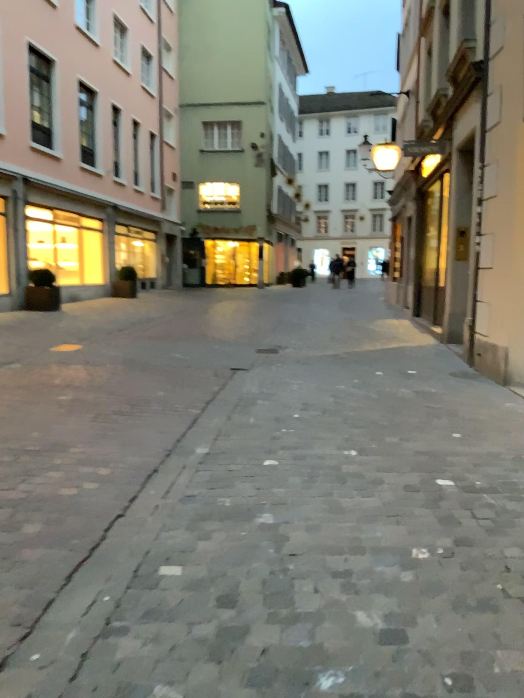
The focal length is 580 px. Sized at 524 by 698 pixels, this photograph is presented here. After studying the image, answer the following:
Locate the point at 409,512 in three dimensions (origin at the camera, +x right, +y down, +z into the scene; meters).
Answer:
(0.74, 0.85, 2.89)

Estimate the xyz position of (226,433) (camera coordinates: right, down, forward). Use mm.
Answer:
(-250, 672, 4227)

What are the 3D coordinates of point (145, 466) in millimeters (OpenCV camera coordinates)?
(-711, 765, 3551)

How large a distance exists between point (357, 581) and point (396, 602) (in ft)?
0.64

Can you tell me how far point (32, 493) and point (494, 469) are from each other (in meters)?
2.61

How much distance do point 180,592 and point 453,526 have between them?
1.32 meters

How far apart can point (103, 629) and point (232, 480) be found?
1420 millimetres

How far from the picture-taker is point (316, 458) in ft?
12.2

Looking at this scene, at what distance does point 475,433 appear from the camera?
162 inches

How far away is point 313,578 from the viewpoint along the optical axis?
230cm

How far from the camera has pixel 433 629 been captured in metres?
1.96

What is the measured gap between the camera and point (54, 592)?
222 cm

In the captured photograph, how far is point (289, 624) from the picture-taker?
6.57 feet

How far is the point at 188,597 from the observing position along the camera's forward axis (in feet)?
7.17

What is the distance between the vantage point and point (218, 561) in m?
2.44

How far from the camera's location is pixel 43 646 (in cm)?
191
